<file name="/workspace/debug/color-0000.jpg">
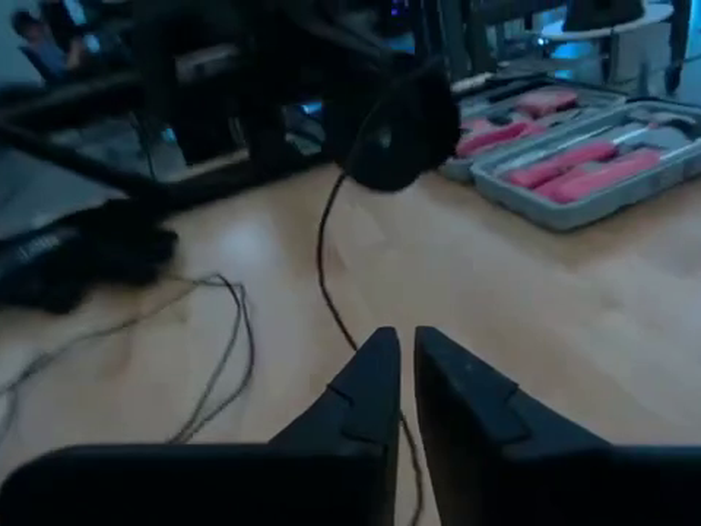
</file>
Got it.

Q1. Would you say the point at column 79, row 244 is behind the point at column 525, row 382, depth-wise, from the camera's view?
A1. yes

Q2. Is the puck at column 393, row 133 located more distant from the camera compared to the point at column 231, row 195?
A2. no

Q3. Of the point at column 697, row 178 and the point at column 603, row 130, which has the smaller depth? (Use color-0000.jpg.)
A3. point at column 697, row 178

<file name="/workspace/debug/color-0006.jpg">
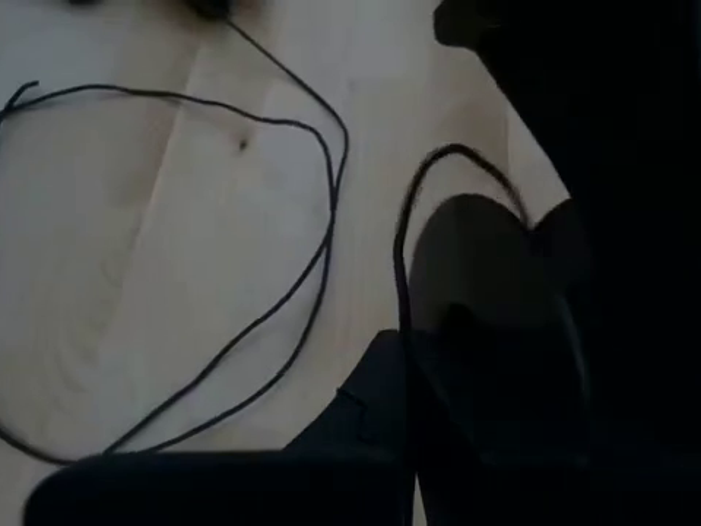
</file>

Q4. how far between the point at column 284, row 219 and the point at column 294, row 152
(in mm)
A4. 37

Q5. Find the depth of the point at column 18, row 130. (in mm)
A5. 241

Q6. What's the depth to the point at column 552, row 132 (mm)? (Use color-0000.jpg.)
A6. 446

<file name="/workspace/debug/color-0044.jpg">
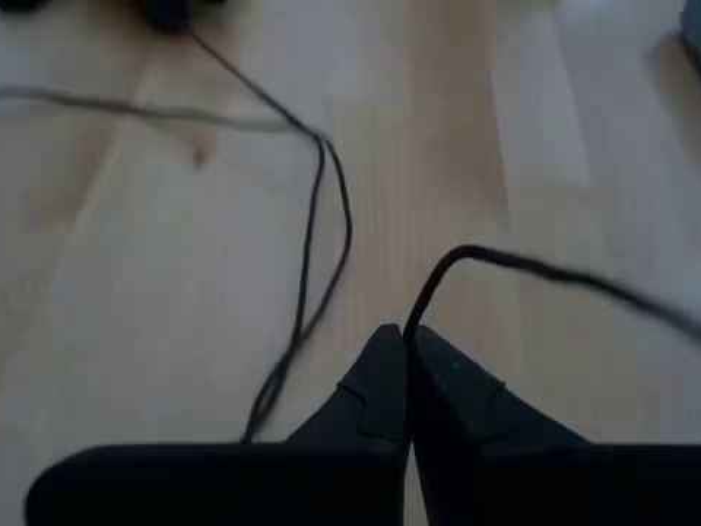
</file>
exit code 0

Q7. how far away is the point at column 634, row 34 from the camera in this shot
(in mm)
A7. 289

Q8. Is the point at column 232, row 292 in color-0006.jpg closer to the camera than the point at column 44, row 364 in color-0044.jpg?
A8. no

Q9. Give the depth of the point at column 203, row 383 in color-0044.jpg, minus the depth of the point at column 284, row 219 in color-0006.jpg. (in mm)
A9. -71

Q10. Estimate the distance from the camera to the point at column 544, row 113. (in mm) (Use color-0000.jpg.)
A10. 502

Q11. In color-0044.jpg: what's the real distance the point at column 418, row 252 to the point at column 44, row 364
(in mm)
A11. 135

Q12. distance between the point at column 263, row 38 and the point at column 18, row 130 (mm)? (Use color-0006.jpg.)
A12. 135

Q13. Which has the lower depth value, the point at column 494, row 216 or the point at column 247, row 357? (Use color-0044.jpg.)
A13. point at column 247, row 357

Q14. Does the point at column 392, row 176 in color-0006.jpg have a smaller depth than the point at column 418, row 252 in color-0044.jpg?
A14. no

